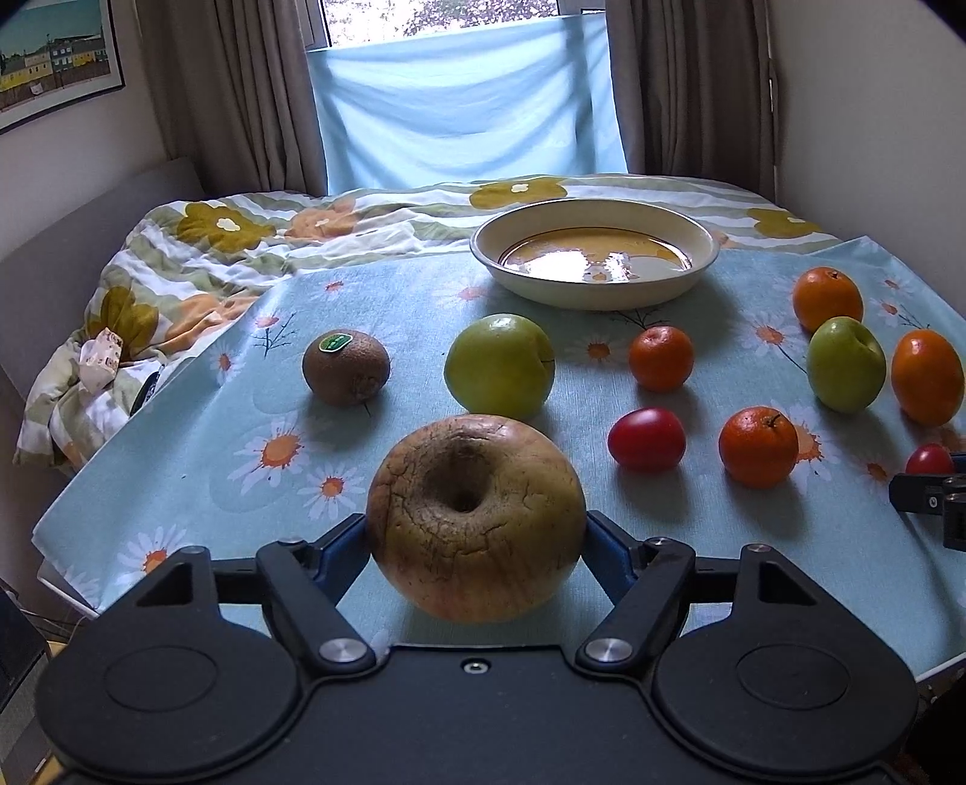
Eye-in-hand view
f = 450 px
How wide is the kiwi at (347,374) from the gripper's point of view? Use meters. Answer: Best guess: 0.049 meters.
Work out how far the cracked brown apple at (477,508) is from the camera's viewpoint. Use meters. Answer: Estimated at 0.122 meters.
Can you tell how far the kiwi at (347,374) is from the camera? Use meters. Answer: Somewhere near 0.242 meters.
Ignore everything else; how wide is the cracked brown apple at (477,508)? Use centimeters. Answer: 6.4 centimeters or so.
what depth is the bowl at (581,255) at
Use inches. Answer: Depth: 14.1 inches.
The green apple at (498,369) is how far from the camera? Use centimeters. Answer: Estimated at 20.6 centimeters.
